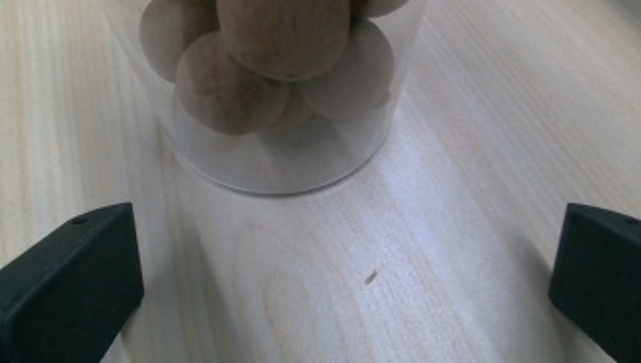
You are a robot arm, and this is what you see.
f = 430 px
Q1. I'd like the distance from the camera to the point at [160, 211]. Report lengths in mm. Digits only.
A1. 136

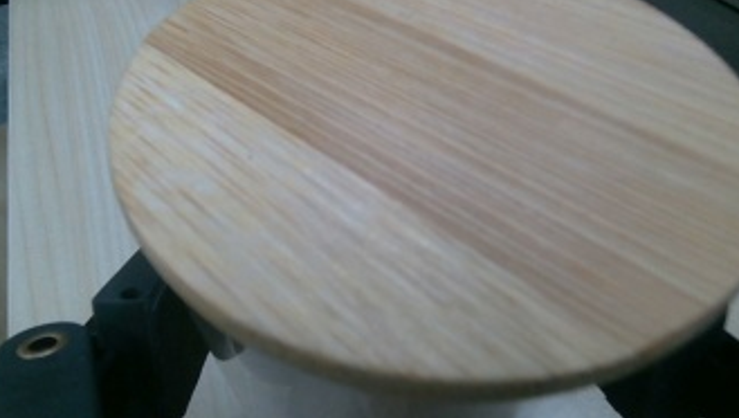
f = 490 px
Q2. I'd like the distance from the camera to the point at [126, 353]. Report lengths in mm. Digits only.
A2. 69

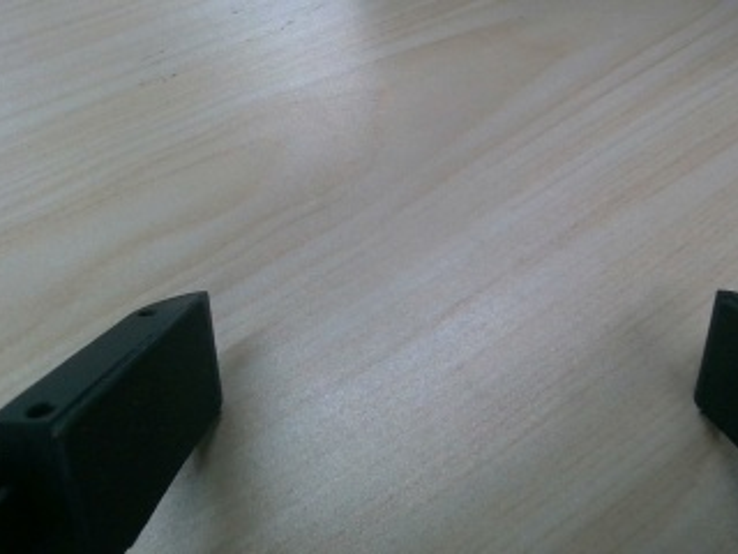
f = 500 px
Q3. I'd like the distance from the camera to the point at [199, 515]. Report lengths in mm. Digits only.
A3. 85

